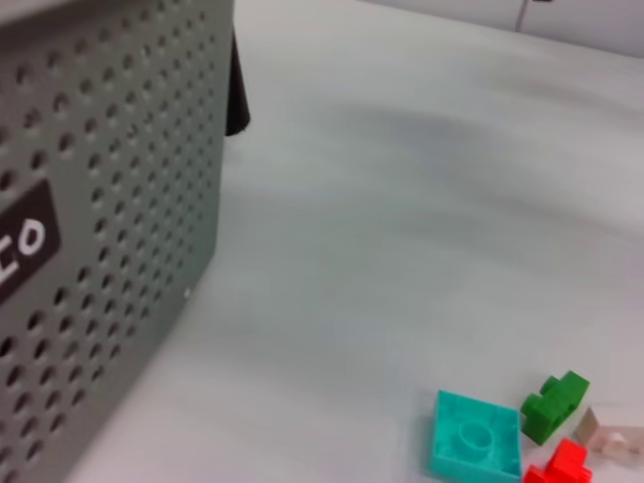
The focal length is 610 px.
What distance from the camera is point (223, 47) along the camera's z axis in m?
0.234

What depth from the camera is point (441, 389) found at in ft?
0.791

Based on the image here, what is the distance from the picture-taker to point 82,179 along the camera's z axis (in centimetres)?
15.9

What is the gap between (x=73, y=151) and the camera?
15.2 centimetres

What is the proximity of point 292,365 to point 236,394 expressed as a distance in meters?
0.027

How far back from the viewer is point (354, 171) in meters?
0.399

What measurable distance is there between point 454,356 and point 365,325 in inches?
1.63

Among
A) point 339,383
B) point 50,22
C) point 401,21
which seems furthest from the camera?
point 401,21

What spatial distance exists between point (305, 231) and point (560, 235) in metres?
0.152

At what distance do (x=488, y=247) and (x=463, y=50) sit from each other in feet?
1.148

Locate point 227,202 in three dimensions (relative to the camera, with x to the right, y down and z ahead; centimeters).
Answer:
(-5.0, -2.5, 35.2)

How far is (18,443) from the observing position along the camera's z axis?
6.39 inches

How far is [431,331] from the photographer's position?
0.930 feet

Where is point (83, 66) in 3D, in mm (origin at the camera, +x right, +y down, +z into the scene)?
(-55, -42, 146)

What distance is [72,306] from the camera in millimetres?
170

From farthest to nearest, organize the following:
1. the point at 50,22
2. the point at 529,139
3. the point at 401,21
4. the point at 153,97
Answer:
1. the point at 401,21
2. the point at 529,139
3. the point at 153,97
4. the point at 50,22

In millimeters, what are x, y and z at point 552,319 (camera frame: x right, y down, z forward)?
(115, 36, 300)

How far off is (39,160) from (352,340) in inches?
6.54

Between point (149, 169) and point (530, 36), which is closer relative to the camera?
point (149, 169)

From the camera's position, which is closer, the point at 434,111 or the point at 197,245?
the point at 197,245

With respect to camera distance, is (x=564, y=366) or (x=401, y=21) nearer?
(x=564, y=366)

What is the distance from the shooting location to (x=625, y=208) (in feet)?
1.305

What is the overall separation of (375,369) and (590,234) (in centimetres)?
18.4
